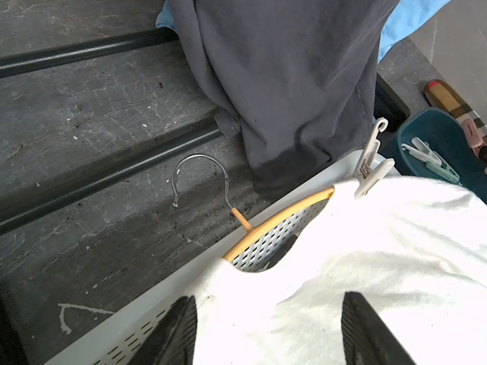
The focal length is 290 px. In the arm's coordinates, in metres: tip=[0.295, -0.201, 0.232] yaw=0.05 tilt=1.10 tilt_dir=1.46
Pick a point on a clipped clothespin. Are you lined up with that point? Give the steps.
Clipped clothespin: at (372, 171)
Where the gripper would land, going straight down: (214, 339)
Offset right in the image ≈ 0.118 m
Offset up in the image ≈ 0.116 m
Image right, in the arm's axes = (cos(yaw), sin(yaw)) = (cos(0.05), sin(0.05)) = (0.999, 0.050)
Image up, in the arm's axes = (-sin(yaw), cos(yaw)) = (-0.050, 0.999)
Move = offset right · image right + offset up · image up = 0.118 · (0.999, 0.050) + 0.116 · (-0.050, 0.999) = (0.112, 0.122) m
Target = tip + move = (0.295, -0.201) + (0.112, 0.122) = (0.407, -0.079) m
Length of the move = √(0.112² + 0.122²) = 0.166 m
Lined up (within 0.02 m)? 0.166 ≥ 0.02, so no
